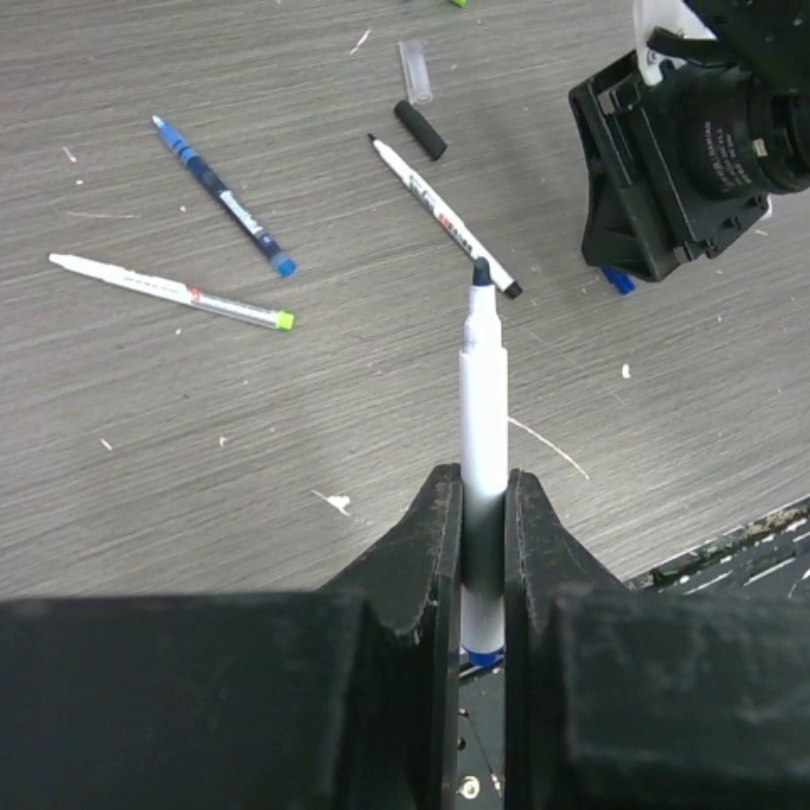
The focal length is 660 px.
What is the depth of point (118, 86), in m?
0.378
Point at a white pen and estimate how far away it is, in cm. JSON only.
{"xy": [417, 186], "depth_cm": 39.8}
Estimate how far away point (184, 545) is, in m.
0.336
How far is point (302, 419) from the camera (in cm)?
36.2
